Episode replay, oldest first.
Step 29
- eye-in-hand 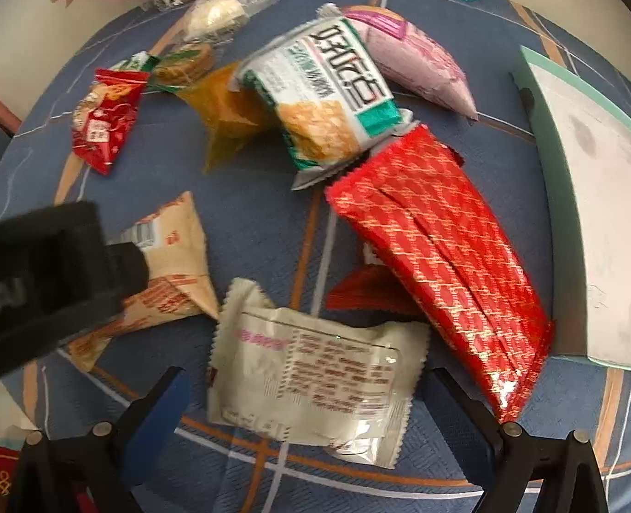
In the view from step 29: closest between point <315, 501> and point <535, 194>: Point <315, 501>
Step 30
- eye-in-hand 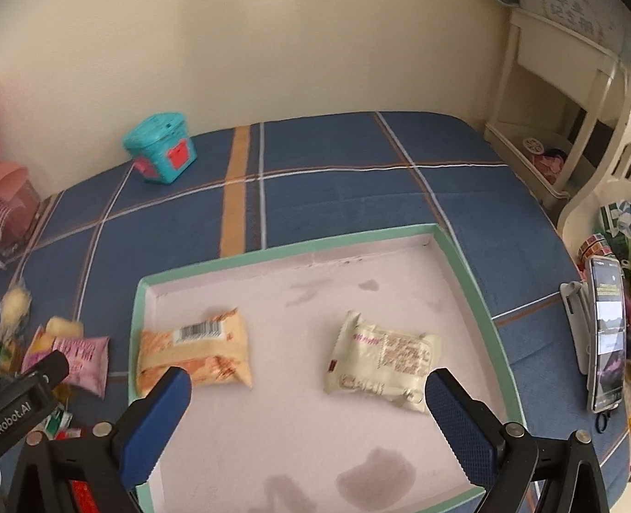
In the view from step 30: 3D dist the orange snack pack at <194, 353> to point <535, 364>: 30.1 centimeters
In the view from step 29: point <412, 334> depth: 8.6 centimeters
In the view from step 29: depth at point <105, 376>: 9.5 centimeters
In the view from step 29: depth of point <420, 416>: 8.3 centimeters
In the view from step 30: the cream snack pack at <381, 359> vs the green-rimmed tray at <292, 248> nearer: The cream snack pack
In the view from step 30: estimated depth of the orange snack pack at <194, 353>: 17.9 centimeters
